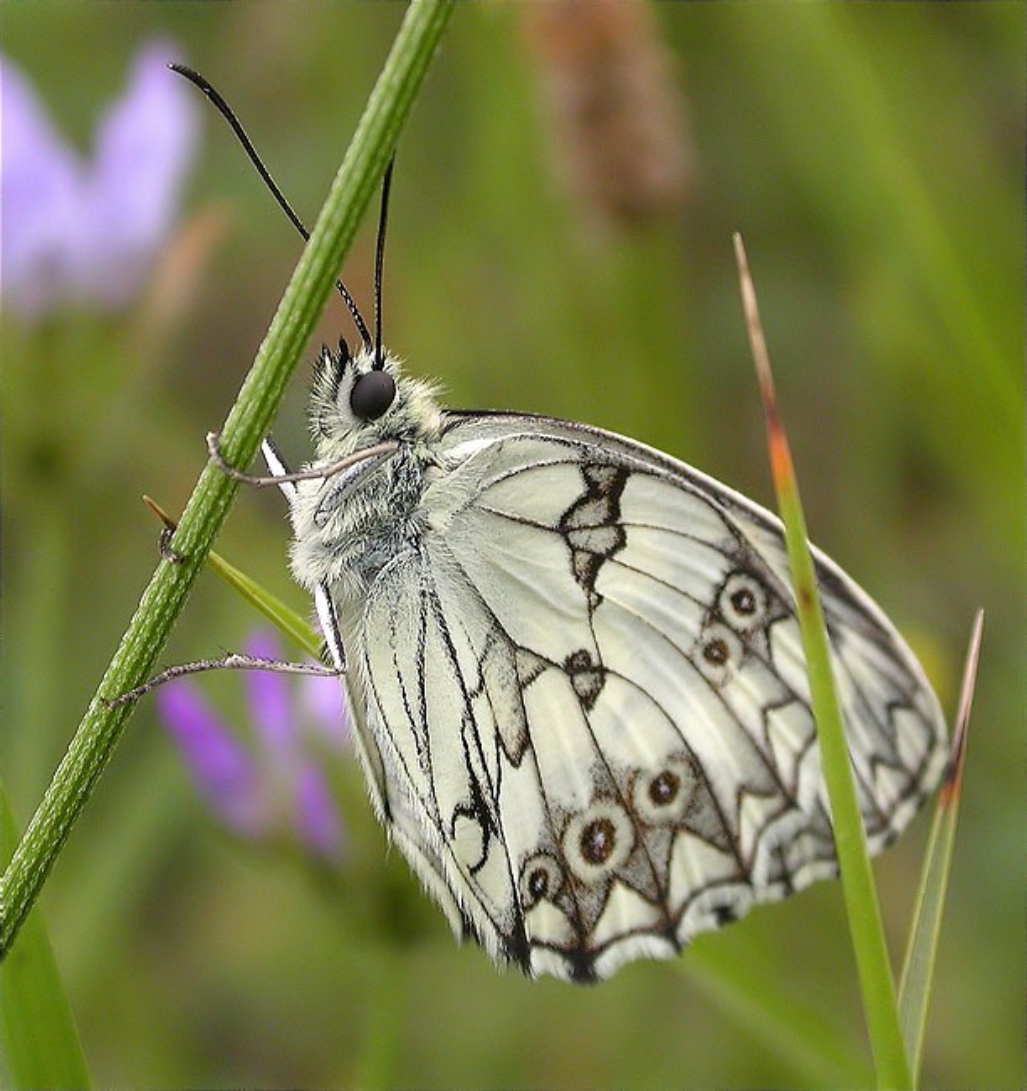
The thin green leaf at pixel 829,732 and the point at 564,487: which one is nearer to the camera?
(A) the point at 564,487 (B) the thin green leaf at pixel 829,732

(B) the thin green leaf at pixel 829,732

From the thin green leaf at pixel 829,732, how far is the point at 573,783?
(A) 0.041 metres (B) 0.090 metres (C) 0.019 metres

(A) 0.041 metres

How far does the green grass blade at pixel 937,876 lie from the point of view of this shot?
(A) 0.112 metres (B) 0.198 metres

(A) 0.112 metres

